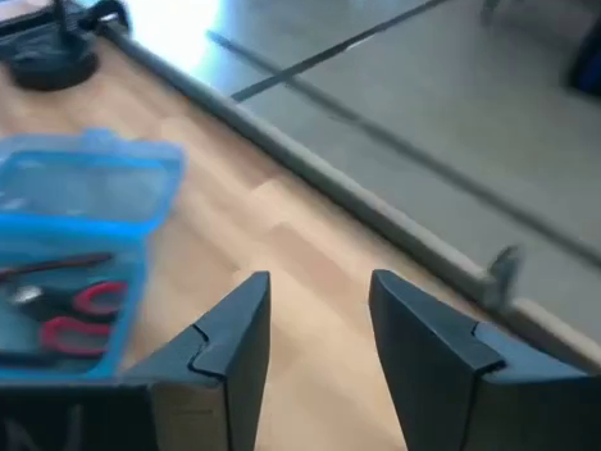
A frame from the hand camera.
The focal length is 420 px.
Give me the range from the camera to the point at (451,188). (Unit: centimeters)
172.5 centimeters.
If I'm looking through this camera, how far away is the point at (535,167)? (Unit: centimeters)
185.3 centimeters.
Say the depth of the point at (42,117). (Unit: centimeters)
52.2 centimeters.
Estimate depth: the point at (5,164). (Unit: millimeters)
458 millimeters.
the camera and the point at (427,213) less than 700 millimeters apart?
No.
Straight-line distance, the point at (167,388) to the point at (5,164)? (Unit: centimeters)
53.5 centimeters.
